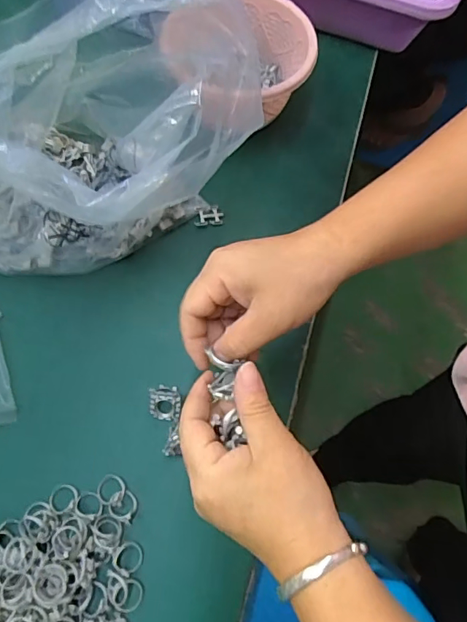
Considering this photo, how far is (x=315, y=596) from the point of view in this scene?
0.238m

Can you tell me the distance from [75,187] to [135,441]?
8.34 inches

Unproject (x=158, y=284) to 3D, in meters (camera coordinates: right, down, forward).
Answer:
(-0.072, -0.026, 0.452)

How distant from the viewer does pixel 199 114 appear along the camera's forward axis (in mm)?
310

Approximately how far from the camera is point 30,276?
0.440 meters

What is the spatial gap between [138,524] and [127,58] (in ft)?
1.301

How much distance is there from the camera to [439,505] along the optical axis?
3.519 feet

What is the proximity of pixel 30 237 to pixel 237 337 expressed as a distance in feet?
0.846

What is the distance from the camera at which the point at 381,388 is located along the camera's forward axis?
1.148 m

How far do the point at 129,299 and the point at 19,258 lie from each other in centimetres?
11.6

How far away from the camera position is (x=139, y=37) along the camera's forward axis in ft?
1.312

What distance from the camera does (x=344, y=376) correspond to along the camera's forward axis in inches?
44.31

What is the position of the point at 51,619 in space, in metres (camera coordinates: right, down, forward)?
(-0.124, 0.209, 0.331)

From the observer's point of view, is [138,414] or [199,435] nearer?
[199,435]

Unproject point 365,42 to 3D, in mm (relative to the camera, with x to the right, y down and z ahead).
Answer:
(156, -320, 554)

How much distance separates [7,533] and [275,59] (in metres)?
0.518

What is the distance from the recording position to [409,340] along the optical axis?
3.721ft

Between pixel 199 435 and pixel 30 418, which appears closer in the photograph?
pixel 199 435

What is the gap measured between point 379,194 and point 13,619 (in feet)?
1.203

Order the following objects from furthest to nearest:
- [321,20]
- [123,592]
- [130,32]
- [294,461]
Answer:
[321,20]
[130,32]
[123,592]
[294,461]

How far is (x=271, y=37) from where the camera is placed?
1.639 feet

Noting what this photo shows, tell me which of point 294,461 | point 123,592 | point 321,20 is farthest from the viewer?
point 321,20

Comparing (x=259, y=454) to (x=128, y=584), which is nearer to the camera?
(x=259, y=454)
